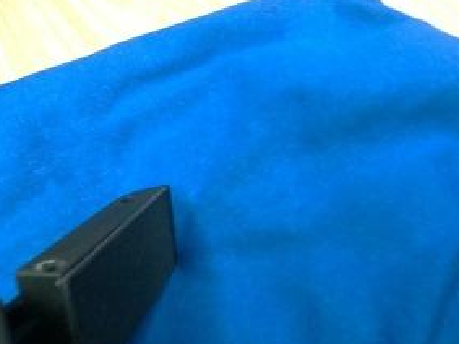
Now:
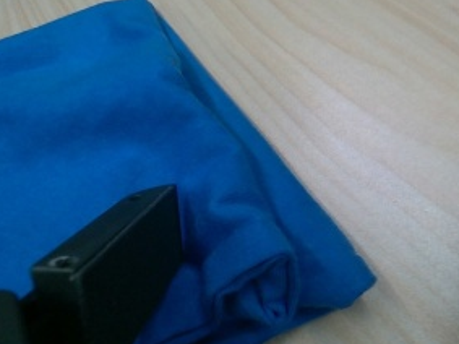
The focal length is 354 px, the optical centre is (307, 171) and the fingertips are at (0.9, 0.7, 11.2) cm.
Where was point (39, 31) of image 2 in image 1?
[262, 2]
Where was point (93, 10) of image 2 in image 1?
out of view
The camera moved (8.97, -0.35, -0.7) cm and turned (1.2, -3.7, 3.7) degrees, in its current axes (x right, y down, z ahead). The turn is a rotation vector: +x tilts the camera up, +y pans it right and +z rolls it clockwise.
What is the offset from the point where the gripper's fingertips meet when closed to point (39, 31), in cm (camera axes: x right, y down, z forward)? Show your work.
Match in image 1: (262, 2)
Lens distortion: small
Without the rotation = (262, 2) rotated by (-1.2, 3.7, -3.7) degrees = (275, 15)
Parallax in x = 275 - 39 = 236 px
Pixels from centre = 275 - 307 = -32 px
Depth = (focal length · move right - pixels from centre · move ahead) / parallax = (354 · 8.97 - (-32) · (-0.7)) / 236 = (3175.38 - 22.4) / 236 = 3152.98 / 236 = 13.4 cm
Right of the camera ≈ -10.3 cm
Down from the camera ≈ -5.4 cm
From the fingertips = (right, down, depth) - fingertips = (-10.3, -5.4, 13.4) - (0.9, 0.7, 11.2) = (-11.2, -6.1, 2.2) cm
Would the fingertips close on that exact spot? no
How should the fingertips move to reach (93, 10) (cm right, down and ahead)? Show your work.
Match in image 1: out of view, so can't triangulate
Estimated depth ≈ 14.3 cm
Right of the camera ≈ -8.8 cm
Down from the camera ≈ -6.6 cm
From the fingertips = (right, down, depth) - fingertips = (-8.8, -6.6, 14.3) - (0.9, 0.7, 11.2) = (-9.7, -7.3, 3.1) cm
Would the fingertips close on that exact spot? no
